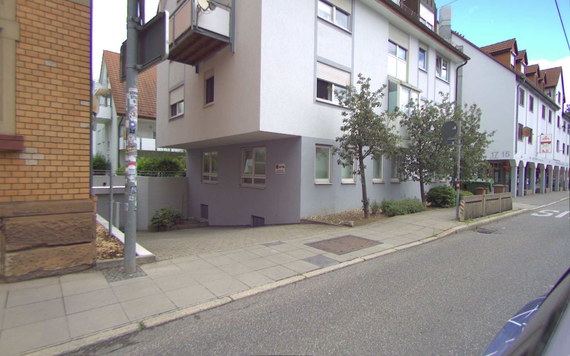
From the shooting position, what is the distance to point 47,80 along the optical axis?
4.06 meters

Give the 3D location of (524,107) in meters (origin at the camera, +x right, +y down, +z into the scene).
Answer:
(19.54, -5.19, 23.71)

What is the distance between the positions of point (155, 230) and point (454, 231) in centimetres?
1338

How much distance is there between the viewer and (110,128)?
27.0 metres

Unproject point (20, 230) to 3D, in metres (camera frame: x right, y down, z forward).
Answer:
(-3.39, 0.69, 3.84)

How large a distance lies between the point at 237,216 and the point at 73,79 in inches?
375

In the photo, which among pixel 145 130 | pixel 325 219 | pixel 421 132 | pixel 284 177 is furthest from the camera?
pixel 145 130

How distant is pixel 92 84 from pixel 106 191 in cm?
1420

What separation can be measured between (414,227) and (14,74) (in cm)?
900

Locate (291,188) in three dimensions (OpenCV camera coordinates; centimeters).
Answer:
(38, 46, 1038)

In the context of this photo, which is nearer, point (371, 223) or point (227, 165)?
point (371, 223)

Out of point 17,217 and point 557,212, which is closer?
point 17,217

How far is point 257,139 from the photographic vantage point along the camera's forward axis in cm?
1197

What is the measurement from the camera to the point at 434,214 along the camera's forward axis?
10.5m

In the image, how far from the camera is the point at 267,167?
11474 mm

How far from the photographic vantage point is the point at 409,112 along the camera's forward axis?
13.5 m

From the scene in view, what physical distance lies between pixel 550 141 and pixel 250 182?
29.8m

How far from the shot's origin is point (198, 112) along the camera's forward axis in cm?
1222

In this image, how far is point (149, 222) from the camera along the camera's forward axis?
52.9 ft

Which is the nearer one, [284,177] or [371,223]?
[371,223]

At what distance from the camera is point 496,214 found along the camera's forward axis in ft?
36.9

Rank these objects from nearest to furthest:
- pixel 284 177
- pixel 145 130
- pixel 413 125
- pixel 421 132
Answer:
pixel 284 177
pixel 421 132
pixel 413 125
pixel 145 130

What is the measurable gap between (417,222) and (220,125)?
287 inches
